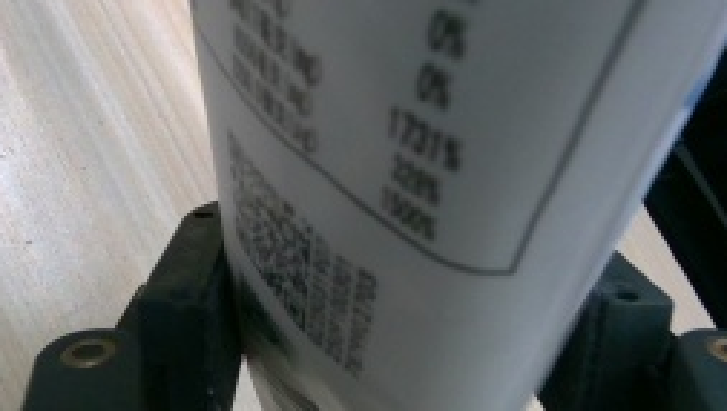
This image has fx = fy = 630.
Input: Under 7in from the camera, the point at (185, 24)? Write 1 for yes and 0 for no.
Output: 0
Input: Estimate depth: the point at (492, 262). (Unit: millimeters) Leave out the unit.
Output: 54
